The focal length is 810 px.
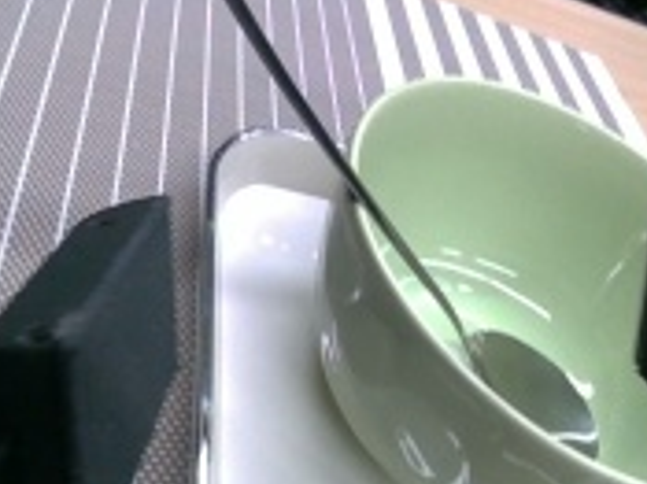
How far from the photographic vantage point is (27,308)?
0.07 m

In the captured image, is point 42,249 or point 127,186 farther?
point 127,186

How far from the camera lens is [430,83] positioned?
202 millimetres

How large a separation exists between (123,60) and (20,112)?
0.05 metres

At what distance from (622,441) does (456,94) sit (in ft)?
0.34

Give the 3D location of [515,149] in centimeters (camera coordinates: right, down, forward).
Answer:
(5.5, -2.6, 22.6)

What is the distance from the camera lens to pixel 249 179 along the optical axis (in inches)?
9.79

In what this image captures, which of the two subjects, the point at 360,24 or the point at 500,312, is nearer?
the point at 500,312

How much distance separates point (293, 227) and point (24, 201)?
0.08 meters

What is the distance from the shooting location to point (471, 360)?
0.654 ft

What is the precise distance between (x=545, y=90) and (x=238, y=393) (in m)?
0.26

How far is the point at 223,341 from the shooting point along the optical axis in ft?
0.69

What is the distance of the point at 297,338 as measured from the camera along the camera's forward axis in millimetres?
220

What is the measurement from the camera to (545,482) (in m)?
0.15

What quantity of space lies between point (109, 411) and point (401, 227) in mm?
155

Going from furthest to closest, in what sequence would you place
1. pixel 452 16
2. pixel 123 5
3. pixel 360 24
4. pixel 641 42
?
pixel 641 42 → pixel 452 16 → pixel 360 24 → pixel 123 5

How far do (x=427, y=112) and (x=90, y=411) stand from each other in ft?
0.50

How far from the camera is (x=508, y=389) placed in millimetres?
201

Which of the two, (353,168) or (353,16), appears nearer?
(353,168)

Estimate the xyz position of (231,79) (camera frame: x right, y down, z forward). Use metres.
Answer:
(-0.034, -0.060, 0.292)

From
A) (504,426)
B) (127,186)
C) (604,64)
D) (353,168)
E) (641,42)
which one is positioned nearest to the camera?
(504,426)

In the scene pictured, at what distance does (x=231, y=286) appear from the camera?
8.77 inches

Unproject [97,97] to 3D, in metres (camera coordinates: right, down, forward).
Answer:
(-0.072, -0.046, 0.257)
